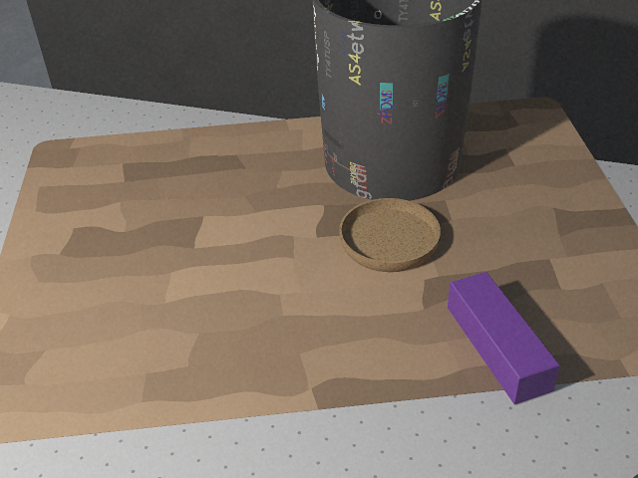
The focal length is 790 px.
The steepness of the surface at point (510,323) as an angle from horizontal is 0°.
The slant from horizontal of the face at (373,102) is 89°.
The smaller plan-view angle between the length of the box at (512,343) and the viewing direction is 18°.
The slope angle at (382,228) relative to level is 0°.
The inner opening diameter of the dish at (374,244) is 7.8 cm.
